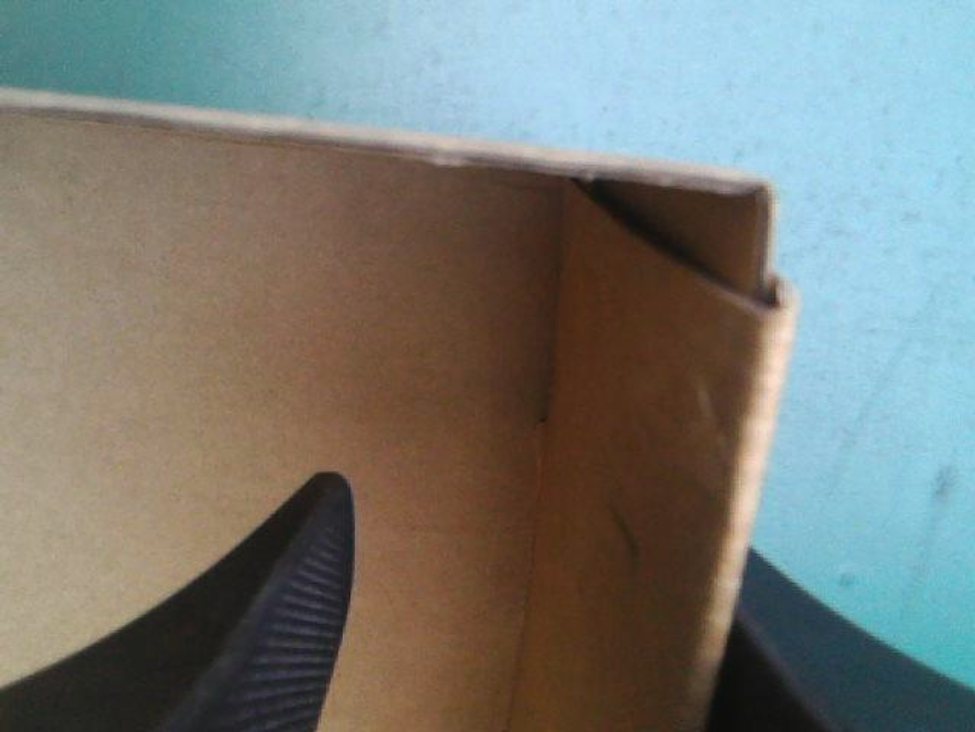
Give the two-axis move, ignoring depth, that centers the gripper on the box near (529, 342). In millimeters, please. A rough figure will do. Say it as you would aloud. -> Ten millimetres to the right, three millimetres up
Estimate the distance from the camera to the box. In millimeters, please. A rough figure will do. Say it as you would aloud. -> One hundred ninety-two millimetres
